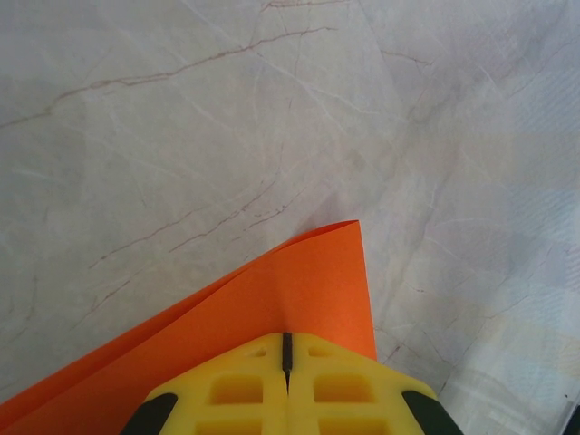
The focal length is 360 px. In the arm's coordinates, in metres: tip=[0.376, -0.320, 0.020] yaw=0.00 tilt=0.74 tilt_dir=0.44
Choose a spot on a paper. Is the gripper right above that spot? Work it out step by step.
Paper: at (304, 285)
Going straight down, the gripper lands at: (282, 349)
Error right in the image ≈ 0.006 m
Error up in the image ≈ 0.017 m
Image right, in the arm's axes = (cos(yaw), sin(yaw)) = (cos(0.00), sin(0.00)) = (1.000, 0.000)
Image up, in the arm's axes = (-sin(yaw), cos(yaw)) = (0.000, 1.000)
Move = error right × image right + error up × image up = 0.006 × (1.000, 0.000) + 0.017 × (0.000, 1.000) = (0.006, 0.017) m
Goal = tip + move = (0.376, -0.320) + (0.006, 0.017) = (0.382, -0.303) m
Length of the move = √(0.006² + 0.017²) = 0.018 m
Lined up (within 0.02 m)? 0.018 < 0.02, so yes
